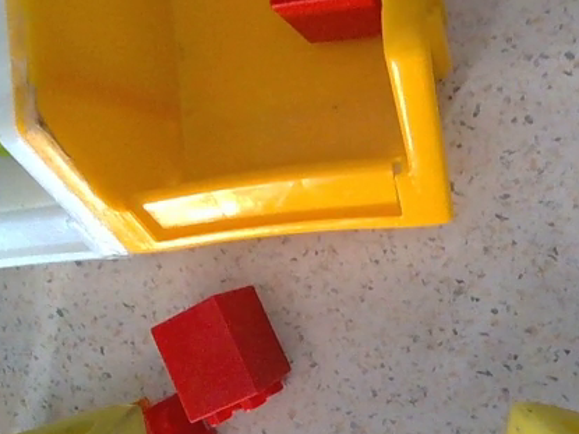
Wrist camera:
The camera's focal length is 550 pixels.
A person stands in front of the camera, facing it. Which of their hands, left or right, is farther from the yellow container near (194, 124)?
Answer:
Left.
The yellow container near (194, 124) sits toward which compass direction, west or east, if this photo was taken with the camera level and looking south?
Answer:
East.
